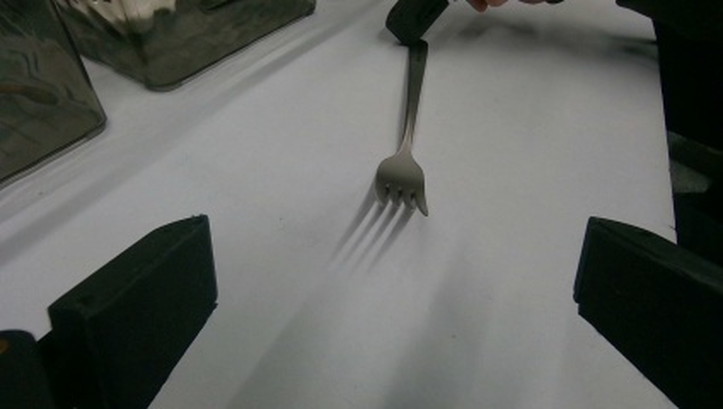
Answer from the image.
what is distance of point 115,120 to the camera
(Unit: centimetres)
17.8
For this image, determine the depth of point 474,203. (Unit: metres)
0.178
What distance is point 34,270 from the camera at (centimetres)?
12.7
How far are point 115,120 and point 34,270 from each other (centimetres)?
8.2
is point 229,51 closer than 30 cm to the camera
Yes
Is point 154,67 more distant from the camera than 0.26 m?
No
